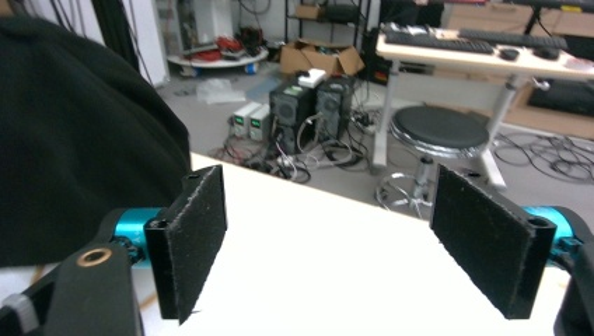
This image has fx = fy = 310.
The hat at (76, 140) has a depth from the camera of 0.2 m.
Of the surface at (561, 196) and the surface at (329, 35), the one sitting further away is the surface at (329, 35).
In this image, the depth of the surface at (332, 21) is roughly 2.8 m.
